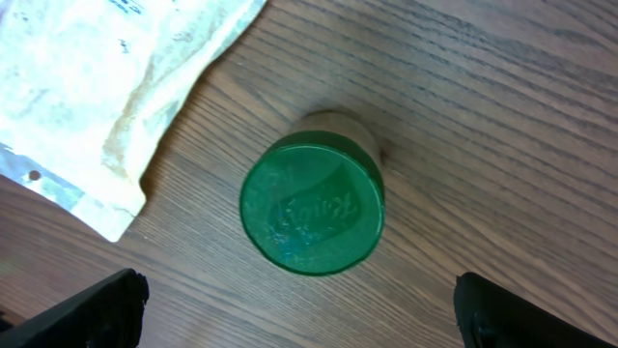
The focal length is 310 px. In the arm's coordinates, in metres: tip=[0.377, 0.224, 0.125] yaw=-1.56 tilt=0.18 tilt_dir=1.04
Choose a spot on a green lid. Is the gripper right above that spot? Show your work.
Green lid: at (312, 194)
Where the gripper would land: (323, 217)
Error right in the image ≈ -0.005 m
Error up in the image ≈ 0.011 m
Image right, in the arm's axes = (cos(yaw), sin(yaw)) = (cos(-1.56), sin(-1.56)) = (0.011, -1.000)
Image up, in the arm's axes = (-sin(yaw), cos(yaw)) = (1.000, 0.011)
Move = error right × image right + error up × image up = -0.005 × (0.011, -1.000) + 0.011 × (1.000, 0.011) = (0.011, 0.005) m
Target = tip + move = (0.377, 0.224) + (0.011, 0.005) = (0.388, 0.229) m
Length of the move = √(0.011² + 0.005²) = 0.012 m
Lined up (within 0.02 m)? 0.012 < 0.02, so yes
